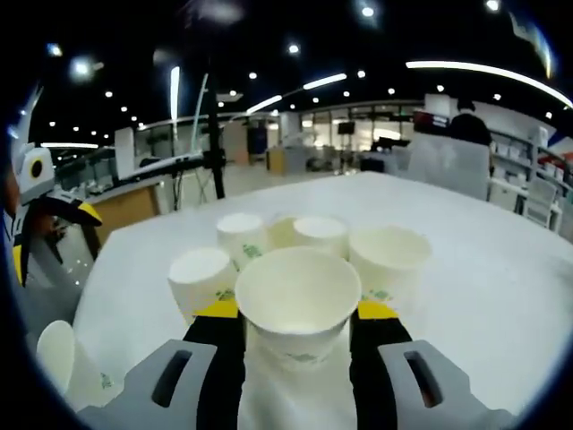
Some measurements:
Q: How much further from the lens than pixel <454, 189> is pixel <248, 96> (m)?
A: approximately 4.04m
Q: Who is nearer to the camera, pixel <320, 344> or pixel <238, 147>?
A: pixel <320, 344>
Q: In terms of distance to the camera, which is greater: pixel <372, 215> or pixel <181, 80>?
A: pixel <181, 80>
Q: Depth of pixel <259, 170> from the viewer (m)?
A: approximately 5.56m
Q: Not the pixel distance, the real one: how far is pixel <248, 96> from pixel <454, 189> (m)?
A: approximately 5.75m
